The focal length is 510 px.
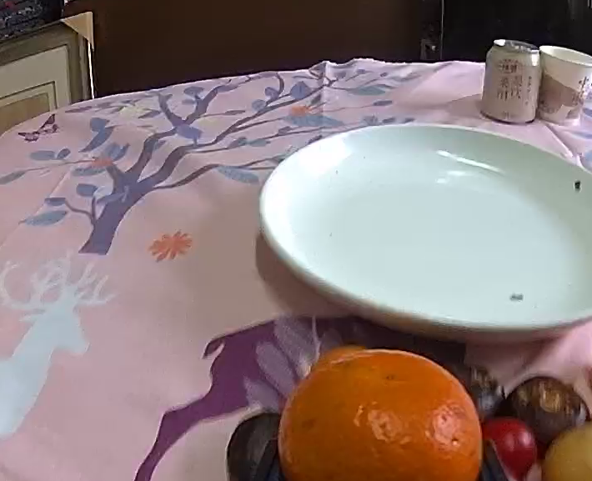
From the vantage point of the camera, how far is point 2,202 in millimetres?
445

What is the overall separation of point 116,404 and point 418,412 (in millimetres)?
194

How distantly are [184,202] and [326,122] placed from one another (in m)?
0.207

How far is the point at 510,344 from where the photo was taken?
0.817 feet

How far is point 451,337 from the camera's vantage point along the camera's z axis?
237 millimetres

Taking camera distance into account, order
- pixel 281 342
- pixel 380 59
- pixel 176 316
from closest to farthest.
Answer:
pixel 281 342 → pixel 176 316 → pixel 380 59

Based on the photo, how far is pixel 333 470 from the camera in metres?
0.085

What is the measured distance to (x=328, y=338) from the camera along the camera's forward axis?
10.55 inches

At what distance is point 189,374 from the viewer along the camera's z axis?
25.4cm

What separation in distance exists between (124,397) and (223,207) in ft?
0.594

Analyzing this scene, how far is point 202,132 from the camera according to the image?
54.9 cm

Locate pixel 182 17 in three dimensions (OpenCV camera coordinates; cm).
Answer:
(-29.4, -55.7, 117.3)

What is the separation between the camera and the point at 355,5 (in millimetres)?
1193

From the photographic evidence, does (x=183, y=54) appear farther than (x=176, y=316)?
Yes

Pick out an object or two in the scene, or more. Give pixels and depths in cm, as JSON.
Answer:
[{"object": "can", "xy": [511, 82], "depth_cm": 51.5}, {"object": "paper cup", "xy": [567, 84], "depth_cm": 50.6}, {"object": "white plate", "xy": [453, 230], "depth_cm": 34.1}, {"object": "large orange", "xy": [382, 447], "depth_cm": 8.5}]

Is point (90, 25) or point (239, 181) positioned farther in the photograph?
point (90, 25)

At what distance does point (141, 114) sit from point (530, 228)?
474mm

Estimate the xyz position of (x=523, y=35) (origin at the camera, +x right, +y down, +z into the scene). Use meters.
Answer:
(0.552, -0.551, 1.154)
